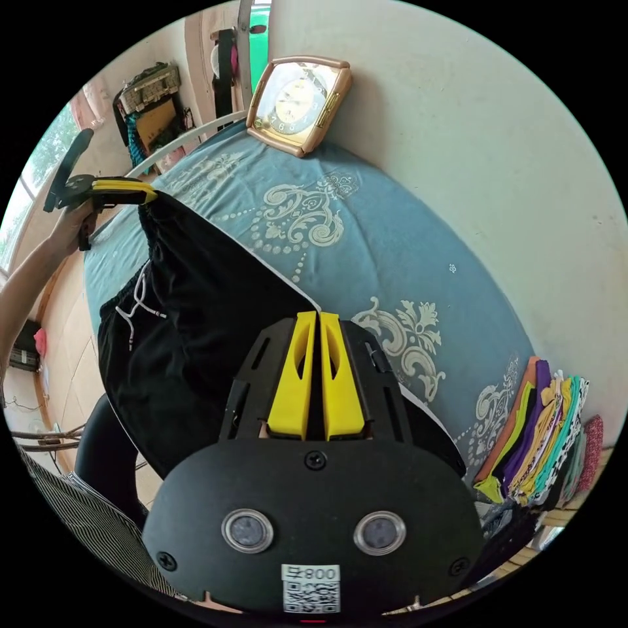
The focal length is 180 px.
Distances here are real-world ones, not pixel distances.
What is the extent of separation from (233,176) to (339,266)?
0.392 metres

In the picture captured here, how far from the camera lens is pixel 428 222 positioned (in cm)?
37.6

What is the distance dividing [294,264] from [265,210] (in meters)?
0.157

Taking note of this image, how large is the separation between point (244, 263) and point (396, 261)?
29.3 cm

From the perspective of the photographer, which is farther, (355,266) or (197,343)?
(355,266)

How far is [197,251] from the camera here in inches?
11.54

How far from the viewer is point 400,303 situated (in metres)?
0.324

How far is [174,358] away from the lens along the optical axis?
0.240 meters

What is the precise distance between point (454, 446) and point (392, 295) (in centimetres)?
34.3

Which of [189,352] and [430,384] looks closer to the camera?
[189,352]

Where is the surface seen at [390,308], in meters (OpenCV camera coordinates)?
(0.136, -0.020, 0.320)

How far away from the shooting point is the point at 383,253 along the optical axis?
345mm

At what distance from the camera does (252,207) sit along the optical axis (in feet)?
1.162

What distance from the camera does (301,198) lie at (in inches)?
14.40

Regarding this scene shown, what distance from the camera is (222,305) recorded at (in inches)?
11.28

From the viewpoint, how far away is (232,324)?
28.2cm

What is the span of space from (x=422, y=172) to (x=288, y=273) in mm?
437

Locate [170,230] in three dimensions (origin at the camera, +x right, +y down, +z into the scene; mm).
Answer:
(-312, -189, 289)

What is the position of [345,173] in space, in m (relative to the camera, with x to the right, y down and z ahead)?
(0.076, -0.386, 0.393)

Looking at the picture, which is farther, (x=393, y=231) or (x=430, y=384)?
(x=393, y=231)

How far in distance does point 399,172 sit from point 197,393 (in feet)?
2.244
